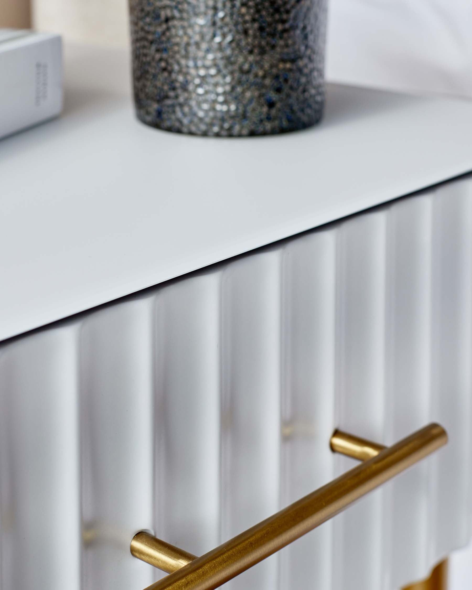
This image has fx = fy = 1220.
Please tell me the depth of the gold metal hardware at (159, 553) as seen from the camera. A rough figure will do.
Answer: The depth at the gold metal hardware at (159, 553) is 47 cm.
